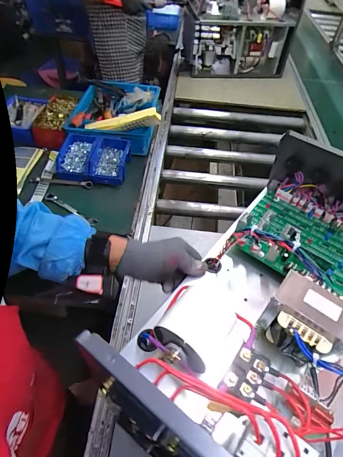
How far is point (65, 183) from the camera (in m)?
0.912
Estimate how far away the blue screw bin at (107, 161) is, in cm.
94.2
